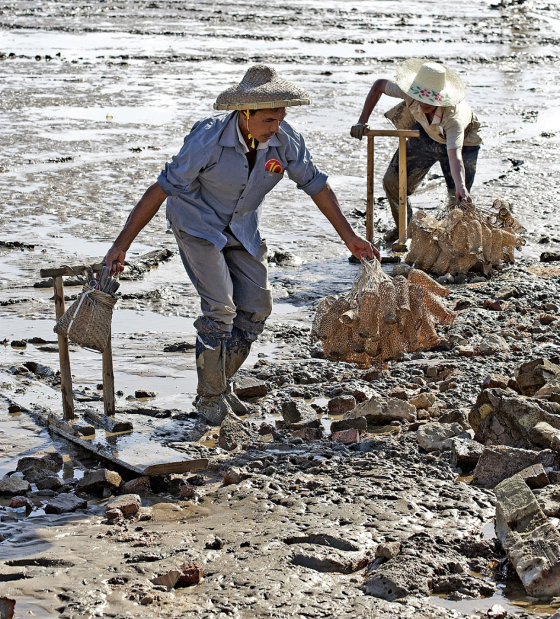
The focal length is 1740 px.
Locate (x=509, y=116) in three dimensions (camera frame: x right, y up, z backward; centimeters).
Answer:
(384, 322, -2912)

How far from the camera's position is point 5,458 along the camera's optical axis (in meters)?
8.48

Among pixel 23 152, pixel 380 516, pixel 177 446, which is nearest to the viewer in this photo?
pixel 380 516

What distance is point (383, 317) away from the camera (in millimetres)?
10633

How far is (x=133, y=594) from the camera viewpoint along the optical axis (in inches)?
238

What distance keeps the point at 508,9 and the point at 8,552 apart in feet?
219

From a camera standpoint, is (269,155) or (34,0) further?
(34,0)

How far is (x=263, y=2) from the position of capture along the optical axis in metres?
68.5

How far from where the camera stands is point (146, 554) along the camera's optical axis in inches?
259

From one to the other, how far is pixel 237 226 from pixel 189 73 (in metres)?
27.3

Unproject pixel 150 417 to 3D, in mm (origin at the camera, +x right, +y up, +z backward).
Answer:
(-698, -582, -9398)

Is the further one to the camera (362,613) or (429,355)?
(429,355)

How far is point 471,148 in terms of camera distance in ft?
49.7

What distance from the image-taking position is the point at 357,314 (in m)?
10.7

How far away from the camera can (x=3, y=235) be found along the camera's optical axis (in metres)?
16.0

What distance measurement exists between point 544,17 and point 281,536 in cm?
6221

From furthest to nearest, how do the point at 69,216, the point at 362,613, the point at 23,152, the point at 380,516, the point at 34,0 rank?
the point at 34,0, the point at 23,152, the point at 69,216, the point at 380,516, the point at 362,613

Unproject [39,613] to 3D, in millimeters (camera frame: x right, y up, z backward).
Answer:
(-805, -1017, -5828)

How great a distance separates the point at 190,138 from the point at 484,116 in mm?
21037

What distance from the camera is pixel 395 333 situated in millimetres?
10797

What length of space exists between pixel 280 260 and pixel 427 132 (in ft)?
5.97

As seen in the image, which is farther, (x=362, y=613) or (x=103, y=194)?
(x=103, y=194)

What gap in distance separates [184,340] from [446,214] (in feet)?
12.4
